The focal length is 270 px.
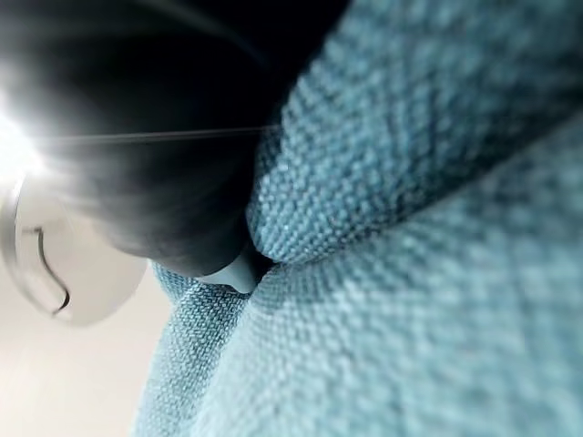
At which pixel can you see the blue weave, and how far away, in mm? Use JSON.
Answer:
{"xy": [437, 228], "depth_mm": 45}

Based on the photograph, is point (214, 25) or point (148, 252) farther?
point (148, 252)

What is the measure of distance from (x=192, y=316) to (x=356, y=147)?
0.07 metres

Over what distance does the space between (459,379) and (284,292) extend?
0.04 m

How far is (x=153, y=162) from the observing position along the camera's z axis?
0.05 m

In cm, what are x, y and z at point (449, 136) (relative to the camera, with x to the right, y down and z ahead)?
(2.6, -1.5, 4.3)

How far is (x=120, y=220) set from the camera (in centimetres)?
6.0

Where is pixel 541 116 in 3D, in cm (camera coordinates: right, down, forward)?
(3.6, -1.6, 3.8)

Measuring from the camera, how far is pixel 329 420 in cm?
4.8

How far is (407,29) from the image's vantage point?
1.58 inches

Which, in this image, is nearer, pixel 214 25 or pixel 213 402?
pixel 214 25

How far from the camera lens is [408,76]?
1.70 inches

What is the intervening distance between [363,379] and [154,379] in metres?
0.07

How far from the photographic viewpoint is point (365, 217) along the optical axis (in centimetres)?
5.2

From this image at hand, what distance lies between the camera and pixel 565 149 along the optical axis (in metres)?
0.04

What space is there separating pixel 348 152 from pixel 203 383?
0.234 feet

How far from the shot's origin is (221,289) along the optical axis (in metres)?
0.09
